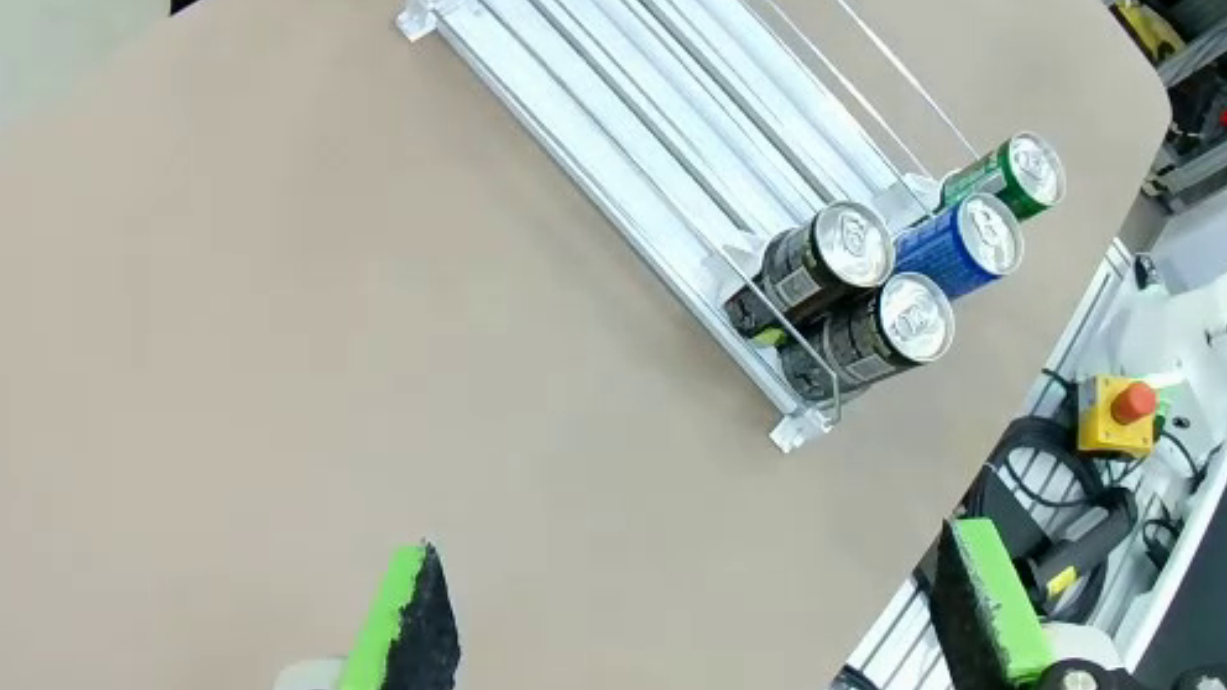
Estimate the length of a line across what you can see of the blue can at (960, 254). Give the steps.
Actual size ≈ 5.0 cm
Endpoints: (940, 213), (978, 288)
Apparent size = √((978 - 940)² + (288 - 213)²) = 84 px
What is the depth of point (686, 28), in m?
0.636
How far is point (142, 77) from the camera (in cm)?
48.6
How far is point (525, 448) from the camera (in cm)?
50.8
